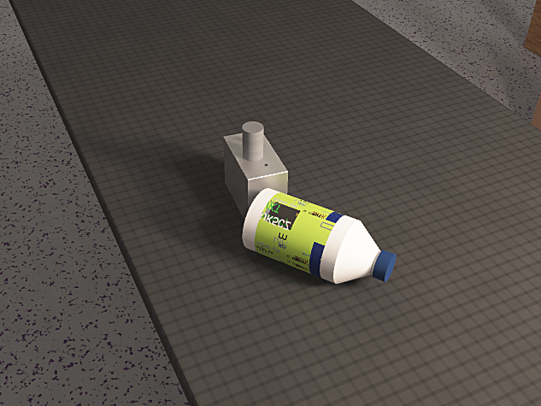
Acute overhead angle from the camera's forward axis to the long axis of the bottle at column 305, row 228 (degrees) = 61°
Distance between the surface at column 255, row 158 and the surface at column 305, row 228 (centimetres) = 12.1 centimeters
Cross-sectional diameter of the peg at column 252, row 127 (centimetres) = 2.4 centimeters
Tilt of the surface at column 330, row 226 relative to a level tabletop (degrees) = 13°
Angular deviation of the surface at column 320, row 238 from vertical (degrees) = 50°
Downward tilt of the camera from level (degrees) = 39°
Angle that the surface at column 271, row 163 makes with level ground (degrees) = 1°
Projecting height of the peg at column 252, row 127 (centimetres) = 3.8 centimeters
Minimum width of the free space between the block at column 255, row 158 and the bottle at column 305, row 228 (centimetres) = 0.5 centimeters
